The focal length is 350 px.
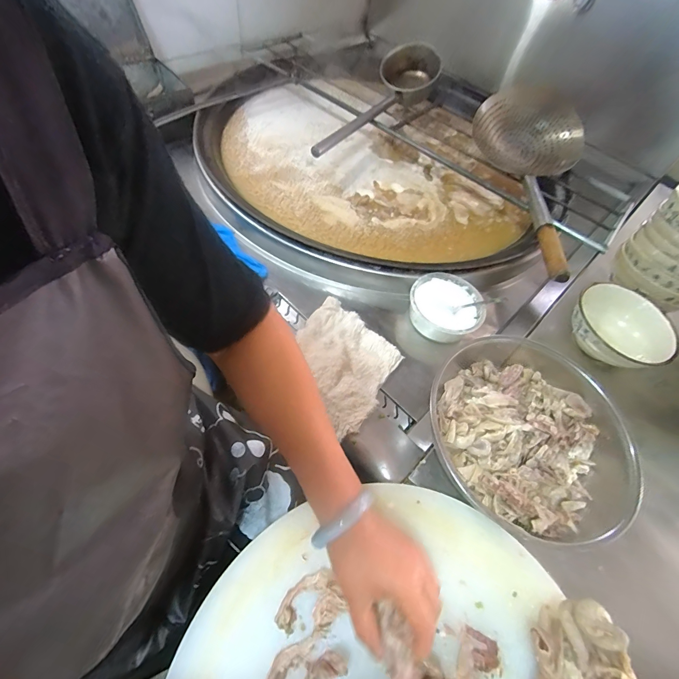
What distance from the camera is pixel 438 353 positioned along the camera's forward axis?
25.07 inches

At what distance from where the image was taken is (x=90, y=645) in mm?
223

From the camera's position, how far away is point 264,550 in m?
0.390

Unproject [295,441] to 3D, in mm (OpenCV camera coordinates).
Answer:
(-42, 97, 326)

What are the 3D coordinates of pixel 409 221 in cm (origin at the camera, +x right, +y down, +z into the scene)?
(15.4, -26.2, 76.5)

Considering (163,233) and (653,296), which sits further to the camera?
(653,296)

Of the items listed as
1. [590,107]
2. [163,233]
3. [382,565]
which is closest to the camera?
[163,233]

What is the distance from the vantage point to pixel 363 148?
2.807 feet

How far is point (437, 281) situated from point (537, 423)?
30.4cm

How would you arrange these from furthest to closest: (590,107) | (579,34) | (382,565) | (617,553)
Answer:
(590,107), (579,34), (617,553), (382,565)

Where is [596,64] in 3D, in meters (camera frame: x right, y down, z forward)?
(0.390, -0.418, 0.526)

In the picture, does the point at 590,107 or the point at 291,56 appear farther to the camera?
the point at 291,56

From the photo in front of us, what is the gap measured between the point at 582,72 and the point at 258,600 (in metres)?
0.871

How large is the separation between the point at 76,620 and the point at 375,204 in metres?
0.784

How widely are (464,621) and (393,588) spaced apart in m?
0.138

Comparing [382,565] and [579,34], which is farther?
[579,34]

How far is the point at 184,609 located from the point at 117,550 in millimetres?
237

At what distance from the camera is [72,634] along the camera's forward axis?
20.8cm

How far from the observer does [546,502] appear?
417 mm

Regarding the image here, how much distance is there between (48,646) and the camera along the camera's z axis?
19.7 centimetres

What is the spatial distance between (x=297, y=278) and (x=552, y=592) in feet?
2.062

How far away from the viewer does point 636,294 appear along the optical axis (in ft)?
1.698

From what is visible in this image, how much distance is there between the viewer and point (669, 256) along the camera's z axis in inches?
18.60
